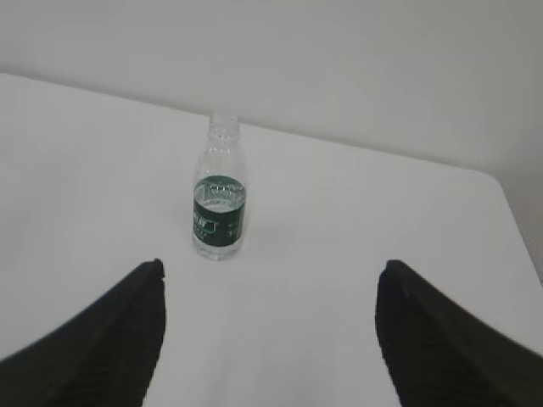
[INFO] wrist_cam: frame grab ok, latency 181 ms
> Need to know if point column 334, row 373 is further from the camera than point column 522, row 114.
No
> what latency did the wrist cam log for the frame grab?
181 ms
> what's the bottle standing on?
It's standing on a plain white tabletop.
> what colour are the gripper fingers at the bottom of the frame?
They're black.
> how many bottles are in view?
just one
